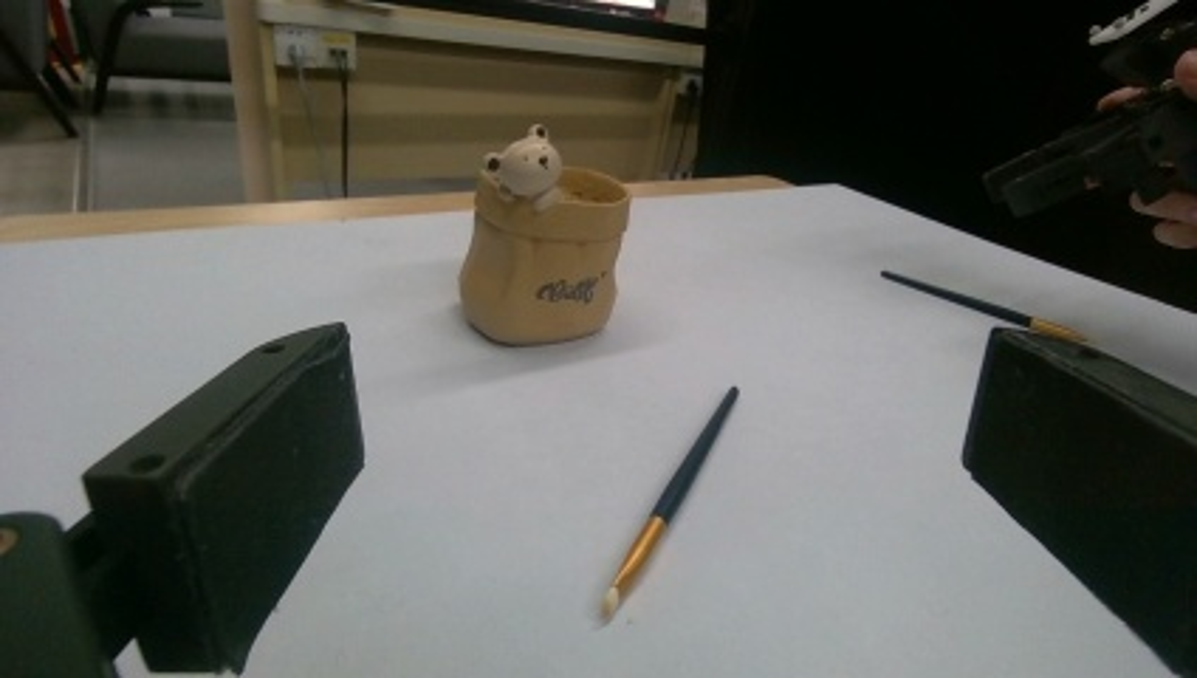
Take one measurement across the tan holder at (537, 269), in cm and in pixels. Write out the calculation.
Physical size ≈ 7.1 cm
Edge pixels: (473, 245), (613, 266)
Size in the image = √((613 - 473)² + (266 - 245)²) = 142 px
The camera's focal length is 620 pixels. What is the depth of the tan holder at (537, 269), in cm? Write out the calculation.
Distance from the camera = focal length × physical size / size in the image = 620 × 7.1 / 142 = 31.0 cm
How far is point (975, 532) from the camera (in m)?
0.245
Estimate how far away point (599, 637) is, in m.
0.179
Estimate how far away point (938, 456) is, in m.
0.288
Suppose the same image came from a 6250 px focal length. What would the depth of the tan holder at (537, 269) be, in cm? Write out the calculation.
Distance from the camera = focal length × physical size / size in the image = 6250 × 7.1 / 142 = 312.5 cm
